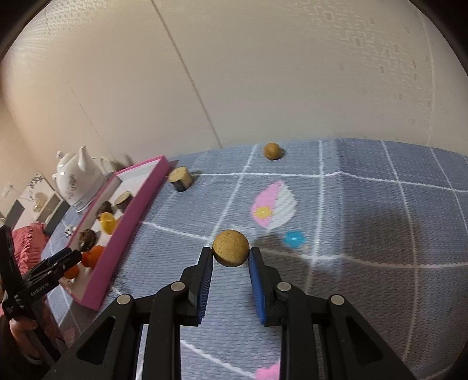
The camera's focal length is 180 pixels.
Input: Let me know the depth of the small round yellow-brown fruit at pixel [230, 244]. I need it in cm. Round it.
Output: Roughly 12 cm.
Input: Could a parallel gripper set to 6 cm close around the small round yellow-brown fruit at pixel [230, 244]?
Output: Yes.
